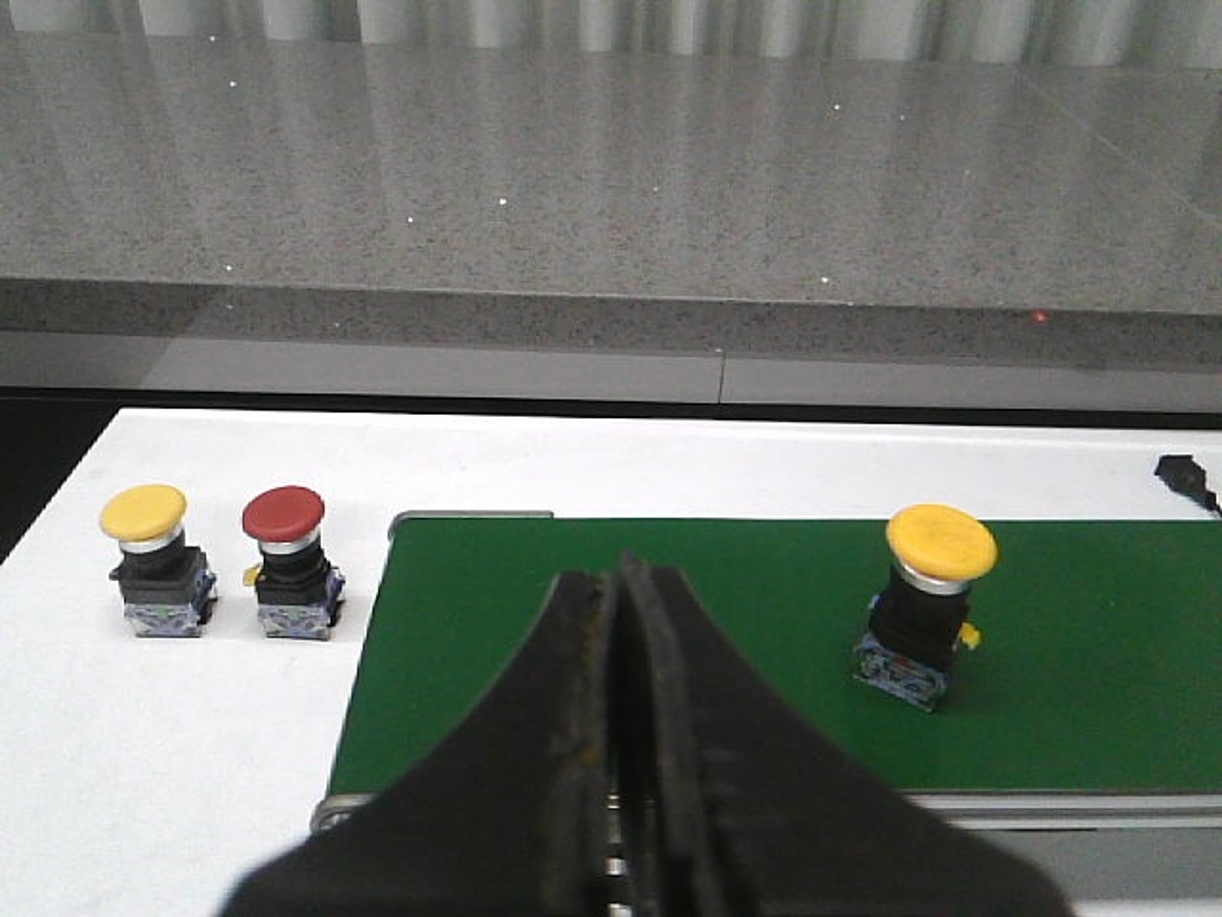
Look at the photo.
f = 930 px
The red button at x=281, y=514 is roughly 3.7 cm across.
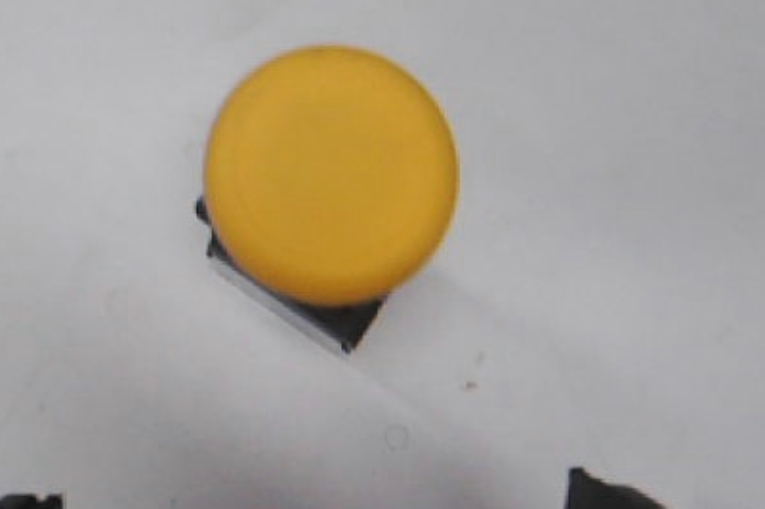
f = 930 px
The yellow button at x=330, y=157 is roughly 3.8 cm across.
